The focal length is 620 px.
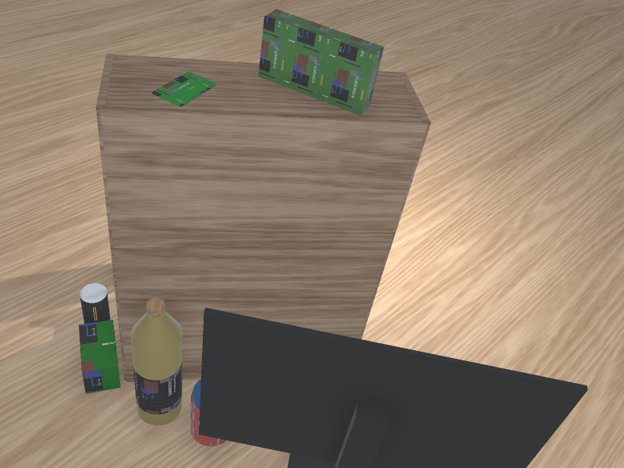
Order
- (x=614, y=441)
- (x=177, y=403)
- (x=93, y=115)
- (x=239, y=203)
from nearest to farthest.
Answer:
(x=239, y=203)
(x=177, y=403)
(x=614, y=441)
(x=93, y=115)

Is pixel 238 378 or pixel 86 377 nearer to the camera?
pixel 238 378

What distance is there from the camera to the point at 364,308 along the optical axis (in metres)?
1.212

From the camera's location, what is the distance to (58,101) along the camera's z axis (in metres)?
1.965

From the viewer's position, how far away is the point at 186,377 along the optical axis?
128.6 cm

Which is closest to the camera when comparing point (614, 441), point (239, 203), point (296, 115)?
point (296, 115)

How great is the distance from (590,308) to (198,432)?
106.5cm

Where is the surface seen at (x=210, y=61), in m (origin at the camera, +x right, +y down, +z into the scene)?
(-0.159, -0.272, 0.974)

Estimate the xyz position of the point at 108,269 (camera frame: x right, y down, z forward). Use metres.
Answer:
(-0.489, 0.085, 1.482)

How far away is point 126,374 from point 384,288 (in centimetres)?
65.9

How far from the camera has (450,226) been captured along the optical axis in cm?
178.8

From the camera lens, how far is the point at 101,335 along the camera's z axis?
1.249 metres

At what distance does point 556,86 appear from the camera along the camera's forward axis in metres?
2.556

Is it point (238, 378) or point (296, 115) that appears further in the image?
point (238, 378)

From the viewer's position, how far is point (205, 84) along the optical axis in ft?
3.012

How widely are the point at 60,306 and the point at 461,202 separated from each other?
116.1cm

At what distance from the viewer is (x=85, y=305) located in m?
1.249

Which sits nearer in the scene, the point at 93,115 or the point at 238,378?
the point at 238,378

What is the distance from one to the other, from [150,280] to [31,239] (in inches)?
23.91

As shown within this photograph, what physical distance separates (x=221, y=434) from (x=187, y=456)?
11.1 centimetres

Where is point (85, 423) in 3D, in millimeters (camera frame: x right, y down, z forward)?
(-436, 364, 1190)

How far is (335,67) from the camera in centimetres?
89.1

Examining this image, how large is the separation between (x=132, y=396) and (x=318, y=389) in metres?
0.465
